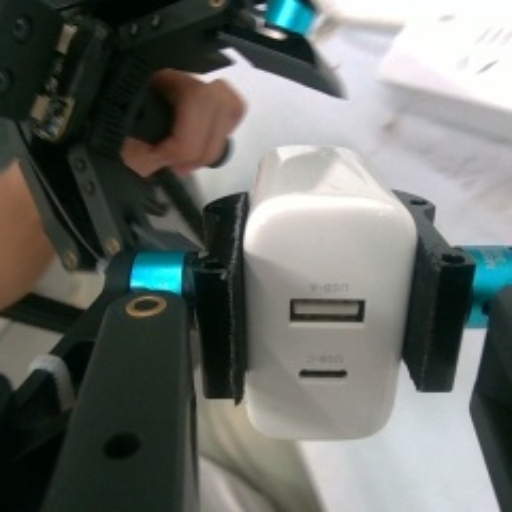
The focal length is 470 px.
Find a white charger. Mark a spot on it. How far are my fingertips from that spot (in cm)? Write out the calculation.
Where the fingertips would meet: pixel (313, 282), depth ≈ 11.2 cm
White charger: pixel (329, 240), depth ≈ 8.6 cm
Ahead = object depth − fingertip depth = 8.6 − 11.2 = -2.6 cm
Right of the fingertips ≈ 0.1 cm
Down from the fingertips ≈ -0.9 cm
Total distance = √(ahead² + right² + down²) = √((-2.6)² + 0.1² + (-0.9)²) = 2.8 cm
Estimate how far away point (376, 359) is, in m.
0.095
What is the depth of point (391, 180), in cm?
25.2
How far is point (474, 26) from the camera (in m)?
0.210
